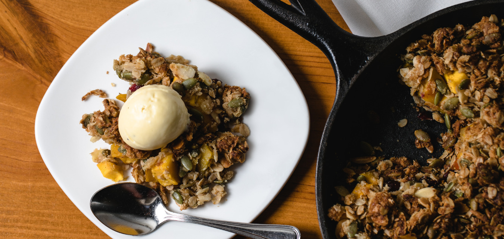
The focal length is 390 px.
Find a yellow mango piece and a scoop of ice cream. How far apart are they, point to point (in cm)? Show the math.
Yellow mango piece: at (168, 169), depth ≈ 30.8 cm
Scoop of ice cream: at (152, 117), depth ≈ 29.2 cm
Gap in the image plane ≈ 4.2 cm
Depth gap = 30.8 − 29.2 = 1.6 cm
Straight-line distance = √(gap in the image plane² + depth gap²) = √(4.2² + 1.6²) = 4.5 cm
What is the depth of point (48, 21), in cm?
36.3
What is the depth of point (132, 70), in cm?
31.8
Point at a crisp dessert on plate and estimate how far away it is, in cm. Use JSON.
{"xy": [171, 129], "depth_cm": 29.5}
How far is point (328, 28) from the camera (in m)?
0.271
